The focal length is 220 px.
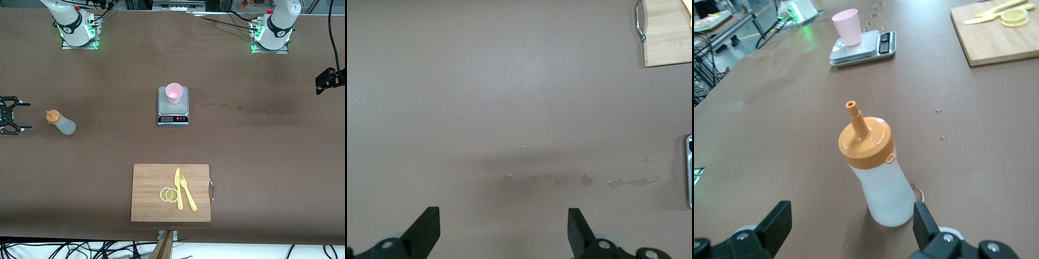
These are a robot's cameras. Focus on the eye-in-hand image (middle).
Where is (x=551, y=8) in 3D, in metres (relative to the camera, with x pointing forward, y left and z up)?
(0.534, -0.079, 0.297)

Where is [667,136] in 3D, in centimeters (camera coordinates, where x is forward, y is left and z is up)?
(55.5, -37.8, -1.9)

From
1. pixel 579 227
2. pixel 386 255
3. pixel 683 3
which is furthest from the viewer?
pixel 683 3

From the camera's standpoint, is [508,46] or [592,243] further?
[508,46]

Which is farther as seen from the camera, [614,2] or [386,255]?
[614,2]

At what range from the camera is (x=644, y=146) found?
56.0 centimetres

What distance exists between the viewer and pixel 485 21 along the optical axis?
1.783ft

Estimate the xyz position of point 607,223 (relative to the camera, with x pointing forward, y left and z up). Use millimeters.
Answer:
(584, -239, -254)

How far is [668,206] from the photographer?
0.57 metres

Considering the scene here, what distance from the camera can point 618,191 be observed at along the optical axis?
1.885 ft

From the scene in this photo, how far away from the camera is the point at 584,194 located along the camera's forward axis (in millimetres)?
579

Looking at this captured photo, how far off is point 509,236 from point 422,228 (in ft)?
1.75

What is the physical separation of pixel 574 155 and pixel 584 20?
339mm

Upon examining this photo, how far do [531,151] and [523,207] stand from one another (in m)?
0.16

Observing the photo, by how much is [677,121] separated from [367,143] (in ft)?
2.69

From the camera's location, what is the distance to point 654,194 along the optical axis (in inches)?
22.49

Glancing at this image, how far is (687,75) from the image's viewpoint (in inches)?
21.14

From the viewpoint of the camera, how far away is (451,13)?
21.44 inches

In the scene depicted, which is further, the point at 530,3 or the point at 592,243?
the point at 530,3

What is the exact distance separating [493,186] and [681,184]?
19.43 inches

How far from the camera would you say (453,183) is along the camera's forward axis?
1.941ft

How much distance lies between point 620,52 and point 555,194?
15.72 inches

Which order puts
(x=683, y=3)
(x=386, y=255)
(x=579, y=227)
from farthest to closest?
(x=683, y=3) > (x=579, y=227) > (x=386, y=255)
